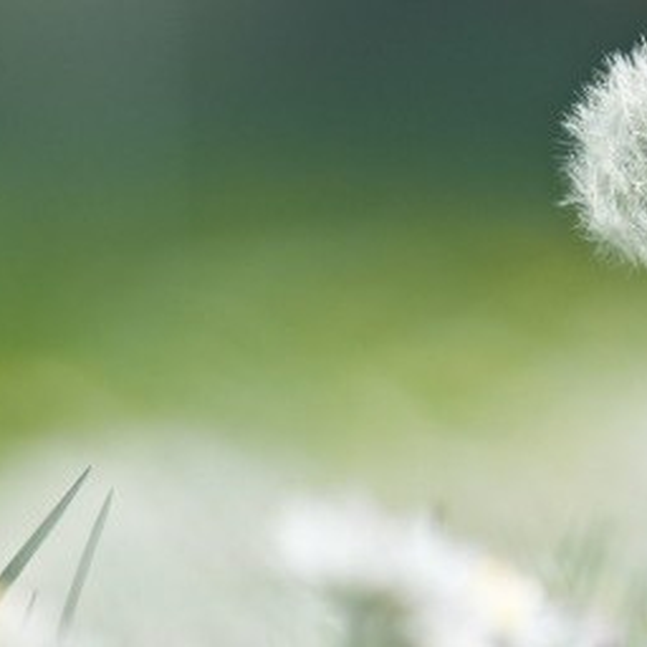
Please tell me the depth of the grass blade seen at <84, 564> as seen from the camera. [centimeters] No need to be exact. 38 cm
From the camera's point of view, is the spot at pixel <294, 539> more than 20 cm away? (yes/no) Yes
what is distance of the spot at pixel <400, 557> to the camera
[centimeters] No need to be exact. 33 cm
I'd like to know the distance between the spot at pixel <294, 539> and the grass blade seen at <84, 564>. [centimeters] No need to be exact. 6 cm
